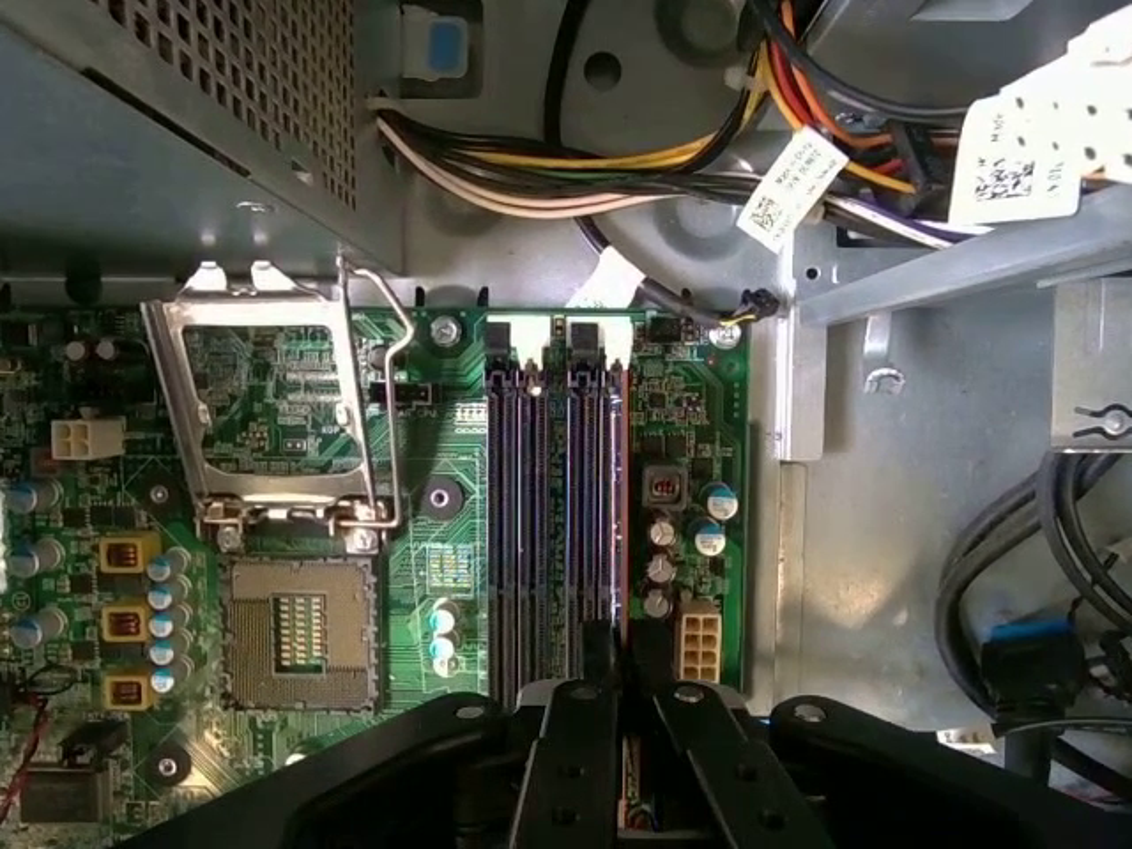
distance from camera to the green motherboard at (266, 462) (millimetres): 184
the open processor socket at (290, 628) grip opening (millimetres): 40
